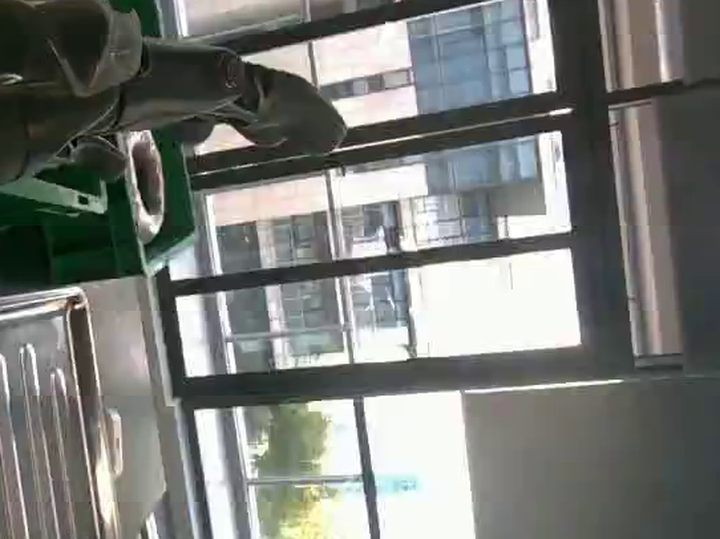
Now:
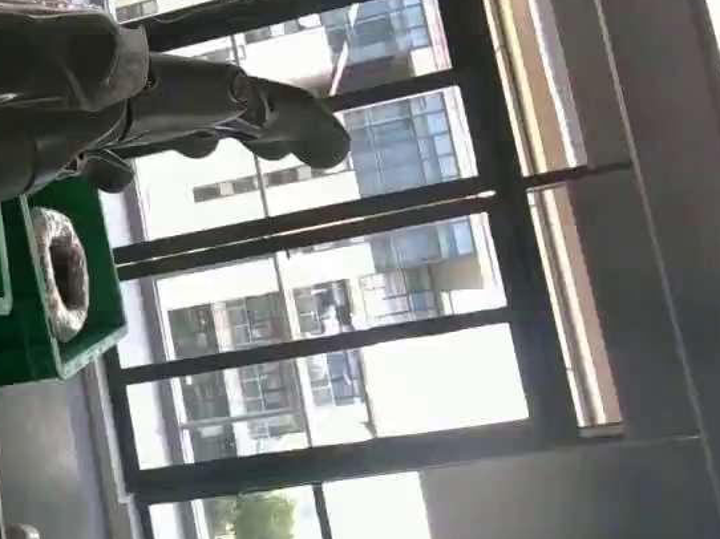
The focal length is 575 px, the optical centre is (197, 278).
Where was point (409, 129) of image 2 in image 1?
[480, 39]
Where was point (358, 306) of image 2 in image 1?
[407, 228]
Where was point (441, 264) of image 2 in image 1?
[500, 188]
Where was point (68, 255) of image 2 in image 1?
[147, 161]
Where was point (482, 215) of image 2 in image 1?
[554, 135]
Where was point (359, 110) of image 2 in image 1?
[424, 19]
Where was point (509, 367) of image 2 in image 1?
[565, 294]
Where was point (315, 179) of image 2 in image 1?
[371, 94]
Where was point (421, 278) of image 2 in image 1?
[477, 201]
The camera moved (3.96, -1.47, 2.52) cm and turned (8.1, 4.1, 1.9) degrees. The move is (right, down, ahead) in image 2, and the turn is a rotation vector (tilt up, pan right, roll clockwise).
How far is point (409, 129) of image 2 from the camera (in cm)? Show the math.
Same point in image 1: (480, 39)
Lens distortion: small
Corrected for the turn = (480, 39) rotated by (-8.1, -4.1, -1.9) degrees = (413, 128)
Shift in x = 413 - 409 = 4 px, too small to triangulate
Depth ≈ 229.5 cm
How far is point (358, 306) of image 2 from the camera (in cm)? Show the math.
Same point in image 1: (407, 228)
Lens distortion: small
Corrected for the turn = (407, 228) rotated by (-8.1, -4.1, -1.9) degrees = (360, 304)
Shift in x = 360 - 358 = 2 px, too small to triangulate
Depth ≈ 230.4 cm
